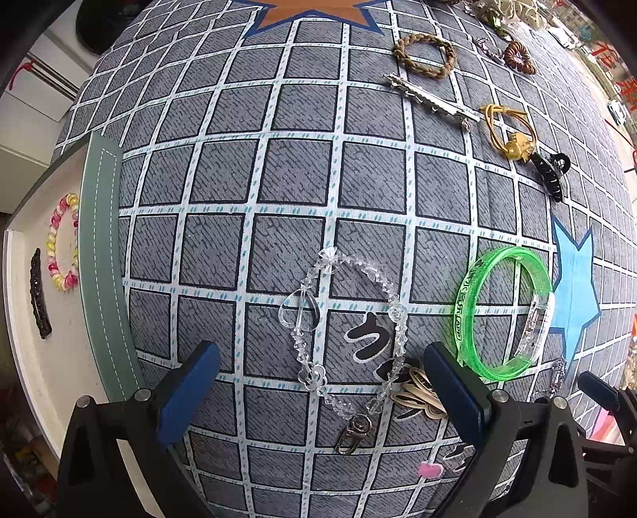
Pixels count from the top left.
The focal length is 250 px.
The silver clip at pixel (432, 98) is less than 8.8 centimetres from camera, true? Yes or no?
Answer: No
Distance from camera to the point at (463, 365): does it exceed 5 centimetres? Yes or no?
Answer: Yes
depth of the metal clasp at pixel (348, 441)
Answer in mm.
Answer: It's 116 millimetres away.
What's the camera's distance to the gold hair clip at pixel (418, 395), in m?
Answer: 0.115 metres from the camera.
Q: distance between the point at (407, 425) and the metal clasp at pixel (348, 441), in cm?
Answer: That's roughly 3.5 centimetres.
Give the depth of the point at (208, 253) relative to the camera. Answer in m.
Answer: 0.117 metres, roughly.
